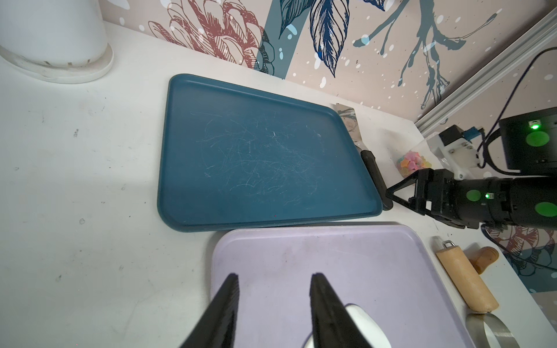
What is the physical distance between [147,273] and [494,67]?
0.916 m

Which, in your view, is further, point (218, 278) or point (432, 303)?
point (432, 303)

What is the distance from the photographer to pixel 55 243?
18.0cm

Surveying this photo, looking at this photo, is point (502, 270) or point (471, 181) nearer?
point (471, 181)

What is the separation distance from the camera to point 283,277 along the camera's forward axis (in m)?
0.242

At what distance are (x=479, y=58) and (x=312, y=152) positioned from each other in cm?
64.1

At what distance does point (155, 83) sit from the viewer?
0.326 meters

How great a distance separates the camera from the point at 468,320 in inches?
12.68

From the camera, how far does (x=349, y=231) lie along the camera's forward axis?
1.052ft

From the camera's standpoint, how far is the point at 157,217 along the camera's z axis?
0.732 feet

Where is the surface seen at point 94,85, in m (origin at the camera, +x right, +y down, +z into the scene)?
(-0.259, -0.113, 0.279)

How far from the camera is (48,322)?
0.155 meters

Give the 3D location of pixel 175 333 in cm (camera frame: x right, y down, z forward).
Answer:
(-9.2, 14.1, 18.0)

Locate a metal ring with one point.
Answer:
(477, 330)

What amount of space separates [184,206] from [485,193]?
378 millimetres

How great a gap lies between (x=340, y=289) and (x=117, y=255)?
264 millimetres

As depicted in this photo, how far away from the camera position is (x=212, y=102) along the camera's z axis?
0.348 metres

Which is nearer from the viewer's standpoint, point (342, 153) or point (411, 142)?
point (342, 153)
